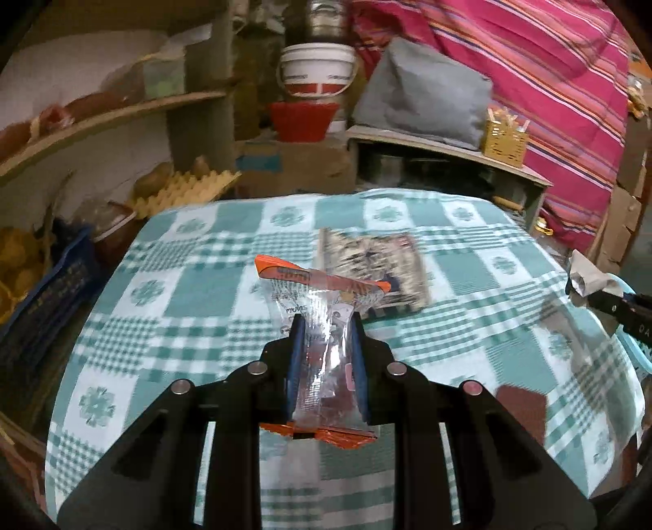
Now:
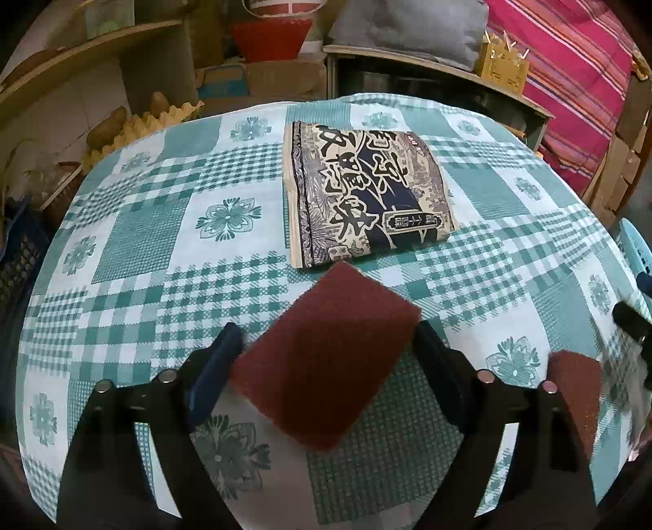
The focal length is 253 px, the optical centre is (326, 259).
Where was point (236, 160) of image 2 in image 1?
[278, 243]
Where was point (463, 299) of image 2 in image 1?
[427, 350]
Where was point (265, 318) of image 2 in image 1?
hidden
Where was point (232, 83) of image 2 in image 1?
[267, 159]
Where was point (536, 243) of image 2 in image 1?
[499, 310]
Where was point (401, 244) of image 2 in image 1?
[387, 314]
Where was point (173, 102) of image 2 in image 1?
[213, 166]
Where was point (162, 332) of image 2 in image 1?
[227, 356]
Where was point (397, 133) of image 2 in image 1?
[394, 237]
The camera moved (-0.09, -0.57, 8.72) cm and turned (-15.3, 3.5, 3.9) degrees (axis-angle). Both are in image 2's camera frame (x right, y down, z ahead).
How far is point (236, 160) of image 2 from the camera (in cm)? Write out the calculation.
Same point in image 1: (278, 243)
Lens distortion: too large to triangulate
Depth ~ 21.9 cm
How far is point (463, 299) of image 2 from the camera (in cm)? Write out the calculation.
Same point in image 1: (427, 350)
Lens distortion: too large to triangulate
Depth ~ 13.2 cm
